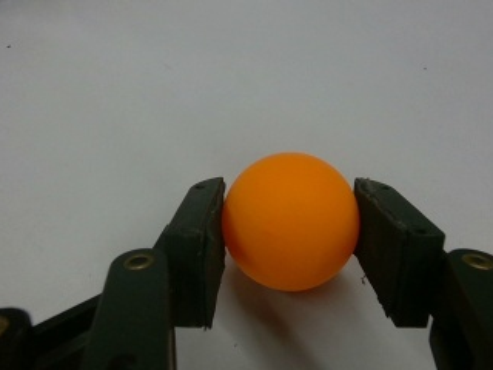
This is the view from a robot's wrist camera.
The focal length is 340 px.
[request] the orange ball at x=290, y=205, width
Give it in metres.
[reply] Approximately 0.032 m.
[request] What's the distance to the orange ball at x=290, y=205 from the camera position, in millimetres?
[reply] 70 mm.
